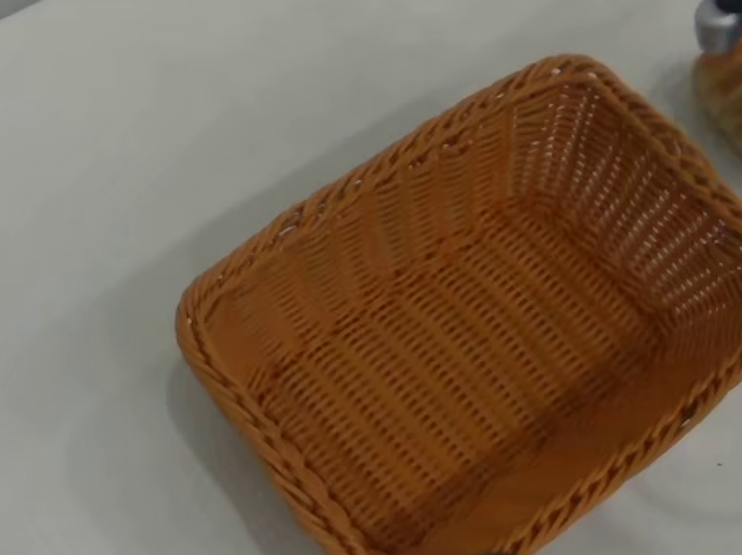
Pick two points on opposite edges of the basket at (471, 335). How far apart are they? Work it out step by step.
Actual size ≈ 19.6 cm
Edge pixels: (377, 156), (616, 488)
Size in pixels = √((616 − 377)² + (488 − 156)²) = 409 px
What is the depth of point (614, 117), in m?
0.519
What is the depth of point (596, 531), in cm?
51.7
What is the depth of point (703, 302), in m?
0.537
